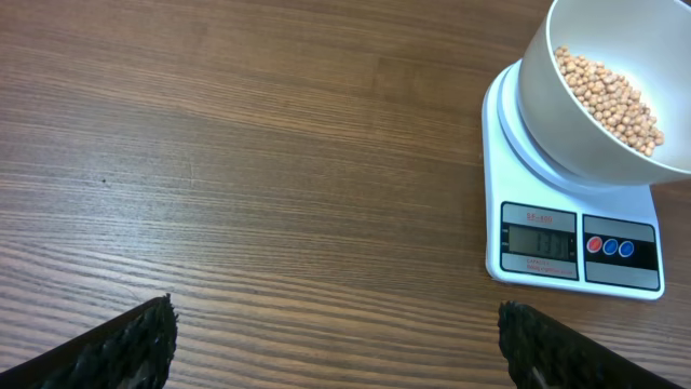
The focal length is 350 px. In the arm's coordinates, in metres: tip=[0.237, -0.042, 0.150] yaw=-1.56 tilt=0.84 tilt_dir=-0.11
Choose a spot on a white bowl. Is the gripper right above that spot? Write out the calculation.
White bowl: pixel (629, 34)
Spot straight below the gripper: (312, 328)
Gap right in the image ≈ 0.259 m
Gap up in the image ≈ 0.236 m
Image right, in the arm's axes = (cos(yaw), sin(yaw)) = (cos(-1.56), sin(-1.56)) = (0.011, -1.000)
Image up, in the arm's axes = (-sin(yaw), cos(yaw)) = (1.000, 0.011)
Move = gap right · image right + gap up · image up = 0.259 · (0.011, -1.000) + 0.236 · (1.000, 0.011) = (0.239, -0.256) m
Goal = tip + move = (0.237, -0.042) + (0.239, -0.256) = (0.476, -0.298) m
Distance to move = √(0.239² + (-0.256)²) = 0.350 m
Lined up (within 0.02 m)? 0.350 ≥ 0.02, so no
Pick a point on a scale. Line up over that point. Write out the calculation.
Scale: pixel (574, 230)
Spot straight below the gripper: (312, 328)
Gap right in the image ≈ 0.208 m
Gap up in the image ≈ 0.075 m
Image right, in the arm's axes = (cos(yaw), sin(yaw)) = (cos(-1.56), sin(-1.56)) = (0.011, -1.000)
Image up, in the arm's axes = (-sin(yaw), cos(yaw)) = (1.000, 0.011)
Move = gap right · image right + gap up · image up = 0.208 · (0.011, -1.000) + 0.075 · (1.000, 0.011) = (0.077, -0.207) m
Goal = tip + move = (0.237, -0.042) + (0.077, -0.207) = (0.314, -0.249) m
Distance to move = √(0.077² + (-0.207)²) = 0.221 m
Lined up before moving (within 0.02 m)? 0.221 ≥ 0.02, so no
